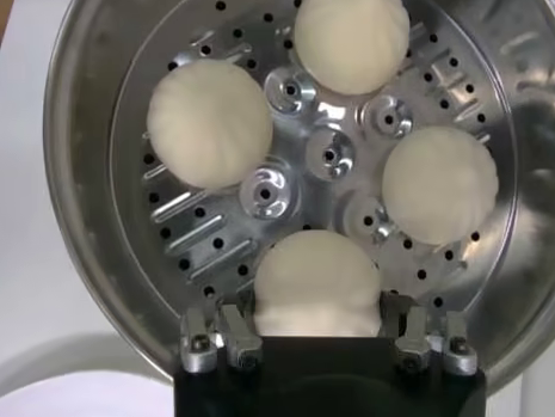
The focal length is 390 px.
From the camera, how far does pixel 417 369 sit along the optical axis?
0.139 m

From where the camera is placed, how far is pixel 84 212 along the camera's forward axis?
0.615ft

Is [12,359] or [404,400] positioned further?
[12,359]

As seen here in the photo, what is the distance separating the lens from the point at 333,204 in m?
0.261

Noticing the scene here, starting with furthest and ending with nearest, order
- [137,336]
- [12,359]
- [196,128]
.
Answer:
[12,359]
[196,128]
[137,336]

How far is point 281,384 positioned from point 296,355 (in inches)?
0.60

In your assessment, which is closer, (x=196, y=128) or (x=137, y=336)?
(x=137, y=336)

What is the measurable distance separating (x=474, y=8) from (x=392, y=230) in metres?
0.159

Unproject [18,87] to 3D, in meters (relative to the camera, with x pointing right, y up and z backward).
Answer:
(-0.256, 0.120, -0.398)

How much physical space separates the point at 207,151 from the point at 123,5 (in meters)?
0.089

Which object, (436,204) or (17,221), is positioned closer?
(436,204)

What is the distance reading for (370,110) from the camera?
26.7 centimetres

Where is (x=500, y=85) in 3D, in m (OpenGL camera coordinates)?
(0.157, 0.087, -0.265)

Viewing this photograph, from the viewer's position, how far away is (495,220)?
265 mm

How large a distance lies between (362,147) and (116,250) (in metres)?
0.167

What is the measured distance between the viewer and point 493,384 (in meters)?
0.221

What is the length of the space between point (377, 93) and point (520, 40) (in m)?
0.094

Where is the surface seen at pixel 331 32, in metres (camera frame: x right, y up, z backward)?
(0.033, 0.108, -0.237)

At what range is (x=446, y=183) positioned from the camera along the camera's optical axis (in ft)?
0.754

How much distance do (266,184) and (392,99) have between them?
0.106m

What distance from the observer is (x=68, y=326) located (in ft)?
1.240

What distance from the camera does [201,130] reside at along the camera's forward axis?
0.220 meters

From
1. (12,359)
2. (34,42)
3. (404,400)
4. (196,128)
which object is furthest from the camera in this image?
(34,42)
